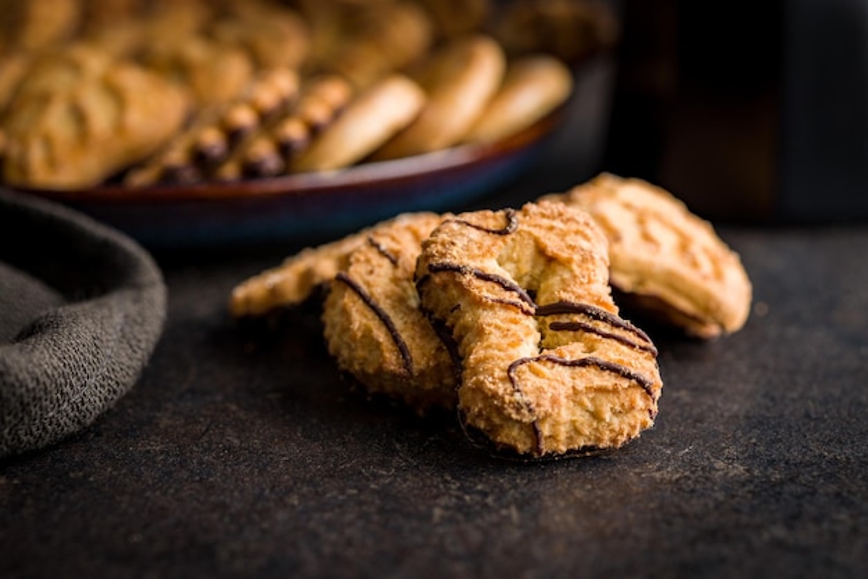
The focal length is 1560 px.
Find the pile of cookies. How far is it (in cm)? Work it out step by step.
Pixel: (520, 310)
Edge pixels: (233, 315), (749, 302)
Apparent size = sqrt((749 - 233)^2 + (315 - 302)^2) = 516 px
Actual size: about 13.0 cm
Depth = focal length * actual size / apparent size = 1560 * 13.0 / 516 = 39.3 cm
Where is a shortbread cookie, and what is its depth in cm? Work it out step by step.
Pixel: (538, 330)
Edge pixels: (466, 214), (610, 446)
Apparent size = sqrt((610 - 466)^2 + (446 - 214)^2) = 273 px
Actual size: about 6.7 cm
Depth = focal length * actual size / apparent size = 1560 * 6.7 / 273 = 38.3 cm
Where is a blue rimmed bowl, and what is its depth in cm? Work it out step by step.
Pixel: (307, 194)
Edge pixels: (28, 190), (535, 157)
Apparent size = sqrt((535 - 28)^2 + (190 - 157)^2) = 508 px
Actual size: about 16.4 cm
Depth = focal length * actual size / apparent size = 1560 * 16.4 / 508 = 50.4 cm
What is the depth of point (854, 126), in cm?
53.4
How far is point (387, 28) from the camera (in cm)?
60.9
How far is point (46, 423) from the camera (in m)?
0.37
